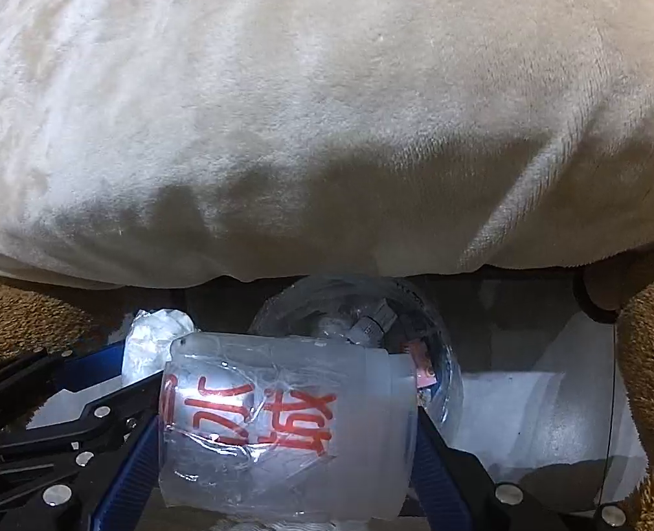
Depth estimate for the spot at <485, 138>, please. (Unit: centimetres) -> 13.9 centimetres.
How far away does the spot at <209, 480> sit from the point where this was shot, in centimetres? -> Close to 8.9 centimetres.
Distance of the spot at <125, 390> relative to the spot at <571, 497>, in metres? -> Somewhere around 0.603 metres.
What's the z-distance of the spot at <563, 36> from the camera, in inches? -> It's about 4.4 inches away.
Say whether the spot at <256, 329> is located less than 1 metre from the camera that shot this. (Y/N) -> Y
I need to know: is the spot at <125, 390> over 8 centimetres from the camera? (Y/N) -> Y
